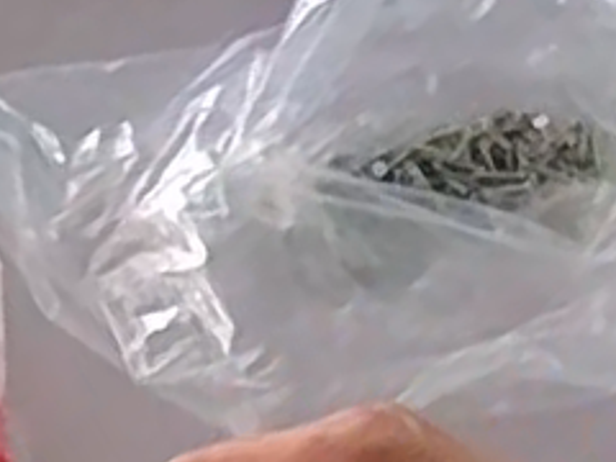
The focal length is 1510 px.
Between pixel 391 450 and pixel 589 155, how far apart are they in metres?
0.234

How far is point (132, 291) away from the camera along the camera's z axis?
50.0 centimetres

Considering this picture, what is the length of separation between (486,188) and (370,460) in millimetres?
216

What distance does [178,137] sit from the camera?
531 millimetres

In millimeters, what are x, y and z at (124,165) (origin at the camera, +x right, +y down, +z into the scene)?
(-63, -23, 537)

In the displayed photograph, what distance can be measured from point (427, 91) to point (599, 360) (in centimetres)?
15.5

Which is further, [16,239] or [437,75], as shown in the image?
[437,75]

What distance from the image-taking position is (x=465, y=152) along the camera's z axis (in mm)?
556

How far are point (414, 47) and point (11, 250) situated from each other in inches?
6.66

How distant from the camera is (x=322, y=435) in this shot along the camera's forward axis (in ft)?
1.161

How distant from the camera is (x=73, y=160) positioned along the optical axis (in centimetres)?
54.2

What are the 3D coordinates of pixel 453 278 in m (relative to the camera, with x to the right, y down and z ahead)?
(0.049, 0.016, 0.509)

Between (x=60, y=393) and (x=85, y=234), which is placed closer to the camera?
(x=60, y=393)

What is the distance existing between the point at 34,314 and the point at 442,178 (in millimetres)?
154

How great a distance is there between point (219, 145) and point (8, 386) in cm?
10.8

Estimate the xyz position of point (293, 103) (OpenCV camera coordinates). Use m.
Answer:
(-0.005, -0.045, 0.539)

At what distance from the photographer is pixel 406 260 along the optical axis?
0.512m

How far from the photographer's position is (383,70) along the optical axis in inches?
22.70

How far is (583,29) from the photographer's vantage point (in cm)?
56.1

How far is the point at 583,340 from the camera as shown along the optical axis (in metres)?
0.459
